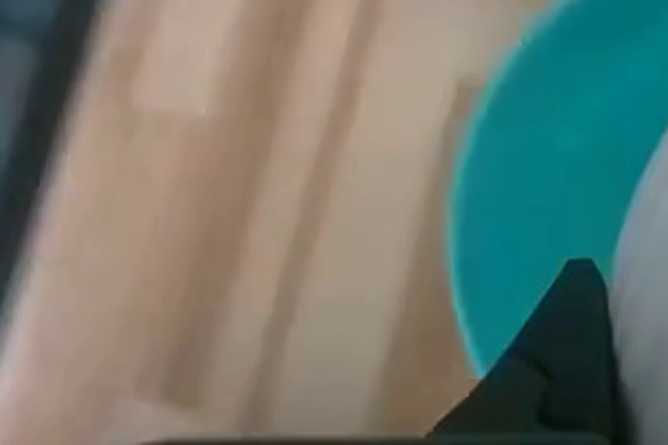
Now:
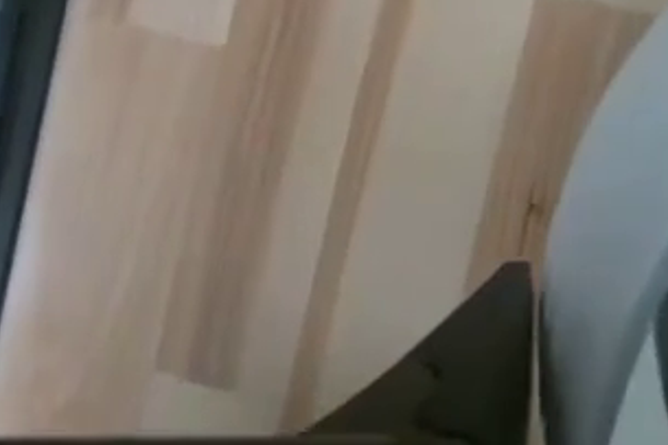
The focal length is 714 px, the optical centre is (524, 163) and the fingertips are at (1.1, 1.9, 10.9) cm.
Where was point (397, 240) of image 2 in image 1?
[343, 276]
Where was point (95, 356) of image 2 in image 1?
[84, 379]
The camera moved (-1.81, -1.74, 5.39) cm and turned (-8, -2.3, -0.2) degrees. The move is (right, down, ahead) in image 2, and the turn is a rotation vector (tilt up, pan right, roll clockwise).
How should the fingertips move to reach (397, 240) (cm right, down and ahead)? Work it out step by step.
Same point in image 1: (343, 276)
Lens distortion: small
With the camera's turn undone = (343, 276) rotated by (8, 2.3, 0.2) degrees = (375, 174)
Shift in y = 174 - 240 = -66 px
Pixels from centre = 174 - 163 = 11 px
Depth = (focal length * move down - pixels from centre * move ahead) / shift = (714 * (-1.74) - 11 * 5.39) / (-66) = (-1242.36 - 59.29) / (-66) = -1301.65 / (-66) = 19.7 cm
Right of the camera = (x - centre x) * depth / focal length = (397 - 524) * 19.7 / 714 = -3.5 cm
Down from the camera = (y - centre y) * depth / focal length = (240 - 163) * 19.7 / 714 = 2.1 cm
Offset = (right, down, depth) - fingertips = (-3.5, 2.1, 19.7) - (1.1, 1.9, 10.9) = (-4.6, 0.2, 8.8) cm
Between the fingers? no
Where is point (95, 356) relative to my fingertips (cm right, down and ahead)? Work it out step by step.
Same point in image 1: (84, 379)
Lens distortion: small
With the camera's turn undone = (84, 379) rotated by (8, 2.3, 0.2) degrees = (135, 269)
Shift in y = 269 - 356 = -87 px
Pixels from centre = 269 - 163 = 106 px
Depth = (focal length * move down - pixels from centre * move ahead) / shift = (714 * (-1.74) - 106 * 5.39) / (-87) = (-1242.36 - 571.34) / (-87) = -1813.7 / (-87) = 20.8 cm
Right of the camera = (x - centre x) * depth / focal length = (95 - 524) * 20.8 / 714 = -12.5 cm
Down from the camera = (y - centre y) * depth / focal length = (356 - 163) * 20.8 / 714 = 5.6 cm
Offset = (right, down, depth) - fingertips = (-12.5, 5.6, 20.8) - (1.1, 1.9, 10.9) = (-13.6, 3.7, 9.9) cm
Between the fingers? no
